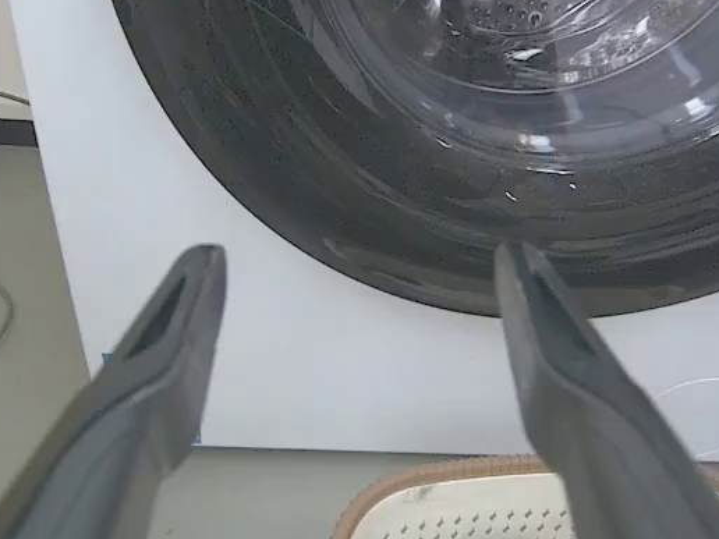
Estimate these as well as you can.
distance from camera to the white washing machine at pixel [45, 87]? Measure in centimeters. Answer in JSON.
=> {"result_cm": 37.8}
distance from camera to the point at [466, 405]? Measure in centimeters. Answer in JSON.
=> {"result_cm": 56.2}
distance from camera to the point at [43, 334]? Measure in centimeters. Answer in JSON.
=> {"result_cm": 72.7}
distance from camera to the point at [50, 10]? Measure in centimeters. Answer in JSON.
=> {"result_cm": 34.9}
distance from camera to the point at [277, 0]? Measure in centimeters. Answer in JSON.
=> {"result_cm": 34.2}
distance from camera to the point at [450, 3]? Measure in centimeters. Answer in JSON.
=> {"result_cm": 39.6}
